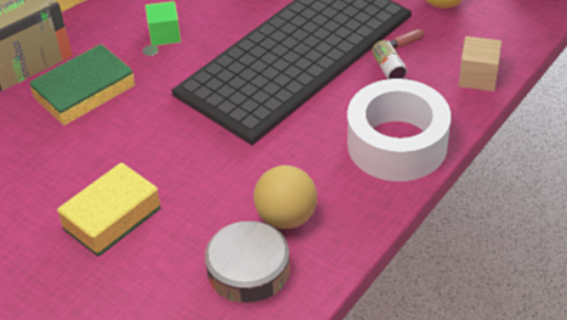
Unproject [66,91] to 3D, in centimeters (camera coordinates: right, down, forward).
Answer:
(-25.2, -7.8, 124.6)

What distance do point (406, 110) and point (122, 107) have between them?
1.101ft

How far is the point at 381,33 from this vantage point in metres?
1.32

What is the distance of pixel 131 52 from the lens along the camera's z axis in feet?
4.36

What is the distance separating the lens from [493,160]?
93.16 inches

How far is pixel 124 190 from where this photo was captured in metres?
1.12

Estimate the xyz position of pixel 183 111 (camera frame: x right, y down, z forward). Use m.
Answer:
(-0.117, -0.057, 1.253)

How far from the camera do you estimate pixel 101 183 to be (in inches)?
44.56

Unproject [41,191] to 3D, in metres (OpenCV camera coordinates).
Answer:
(-0.265, 0.035, 1.174)

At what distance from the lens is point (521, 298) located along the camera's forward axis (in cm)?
209.9

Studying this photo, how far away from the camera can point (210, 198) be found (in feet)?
3.80

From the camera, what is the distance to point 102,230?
1.09 m

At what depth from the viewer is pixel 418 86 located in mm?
1198

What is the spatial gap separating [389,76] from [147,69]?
11.65 inches
